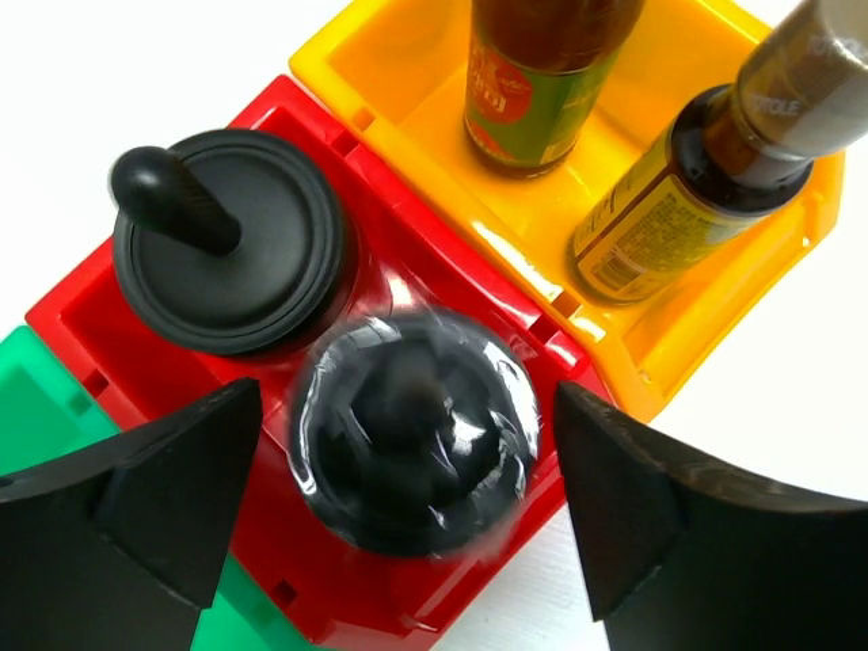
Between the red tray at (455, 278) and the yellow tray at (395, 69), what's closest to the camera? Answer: red tray
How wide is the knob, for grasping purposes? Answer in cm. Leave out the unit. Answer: 1.4
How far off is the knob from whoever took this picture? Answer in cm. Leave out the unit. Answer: 12.5
